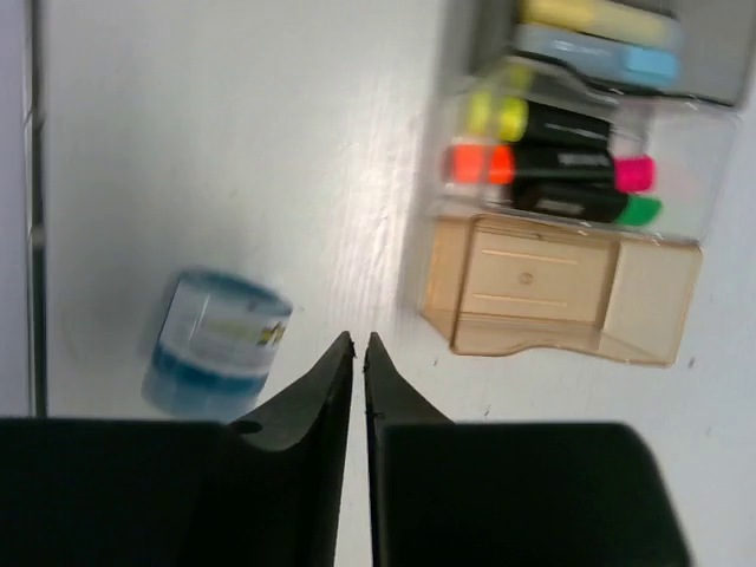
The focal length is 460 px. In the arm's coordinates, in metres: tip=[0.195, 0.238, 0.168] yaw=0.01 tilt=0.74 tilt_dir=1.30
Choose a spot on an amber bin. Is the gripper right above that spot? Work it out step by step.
Amber bin: at (515, 284)
Spot straight below the gripper: (309, 274)
Gap right in the picture ≈ 0.148 m
Gap up in the picture ≈ -0.011 m
Picture right, in the arm's axes = (cos(yaw), sin(yaw)) = (cos(0.01), sin(0.01)) = (1.000, 0.010)
Picture up, in the arm's axes = (-sin(yaw), cos(yaw)) = (-0.010, 1.000)
Move = gap right × picture right + gap up × picture up = 0.148 × (1.000, 0.010) + (-0.011) × (-0.010, 1.000) = (0.148, -0.010) m
Target = tip + move = (0.195, 0.238) + (0.148, -0.010) = (0.343, 0.228) m
Length of the move = √(0.148² + (-0.010)²) = 0.148 m
Lined up (within 0.02 m)? 0.148 ≥ 0.02, so no
